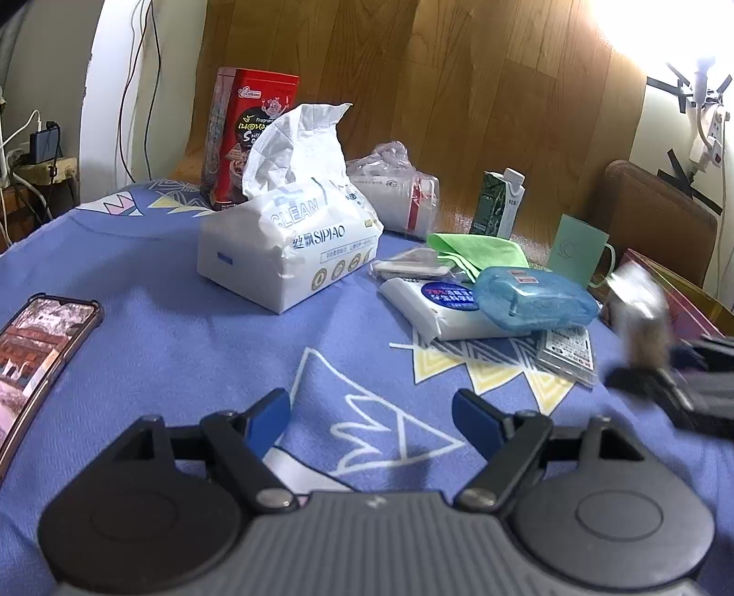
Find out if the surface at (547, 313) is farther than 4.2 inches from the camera Yes
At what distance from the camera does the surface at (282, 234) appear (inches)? 8.0 inches
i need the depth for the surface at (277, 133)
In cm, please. 19.8 centimeters
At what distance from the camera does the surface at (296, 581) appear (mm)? 36 millimeters
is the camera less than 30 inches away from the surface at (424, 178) Yes
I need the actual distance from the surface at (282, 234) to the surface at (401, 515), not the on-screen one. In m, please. 0.178 meters
